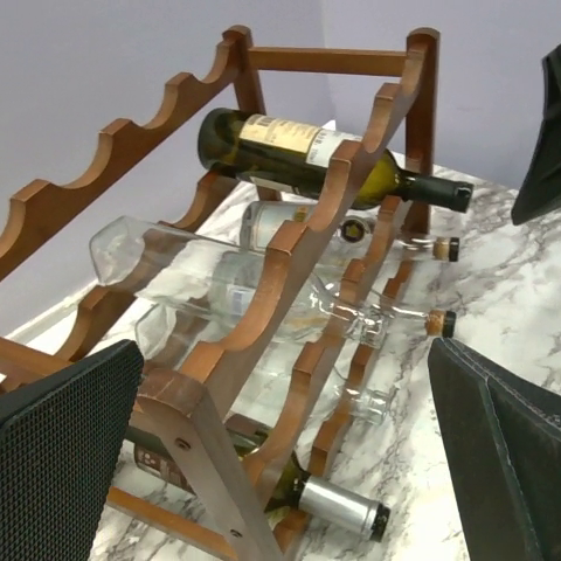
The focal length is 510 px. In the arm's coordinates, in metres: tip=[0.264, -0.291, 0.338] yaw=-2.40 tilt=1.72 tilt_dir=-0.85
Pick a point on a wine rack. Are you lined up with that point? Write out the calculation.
Wine rack: at (185, 397)
Spot straight below the gripper: below the image
Error right in the image: about -0.050 m
Error up in the image: about 0.027 m
Image right, in the arm's axes = (cos(yaw), sin(yaw)) = (cos(-2.40), sin(-2.40)) = (-0.737, -0.675)
Image up, in the arm's axes = (-sin(yaw), cos(yaw)) = (0.675, -0.737)
Move = error right * image right + error up * image up = -0.050 * (-0.737, -0.675) + 0.027 * (0.675, -0.737) = (0.055, 0.014) m
New position = tip + move = (0.264, -0.291) + (0.055, 0.014) = (0.319, -0.277) m
Distance to move = sqrt(0.055^2 + 0.014^2) = 0.057 m
Lined up (within 0.02 m)? 0.057 >= 0.02, so no
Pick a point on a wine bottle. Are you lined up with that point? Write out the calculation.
Wine bottle: at (268, 151)
Spot straight below the gripper: below the image
Error right in the image: about -0.044 m
Error up in the image: about 0.385 m
Image right, in the arm's axes = (cos(yaw), sin(yaw)) = (cos(-2.40), sin(-2.40)) = (-0.737, -0.675)
Image up, in the arm's axes = (-sin(yaw), cos(yaw)) = (0.675, -0.737)
Move = error right * image right + error up * image up = -0.044 * (-0.737, -0.675) + 0.385 * (0.675, -0.737) = (0.292, -0.254) m
New position = tip + move = (0.264, -0.291) + (0.292, -0.254) = (0.556, -0.545) m
Distance to move = sqrt(0.292^2 + (-0.254)^2) = 0.387 m
Lined up (within 0.02 m)? 0.387 >= 0.02, so no
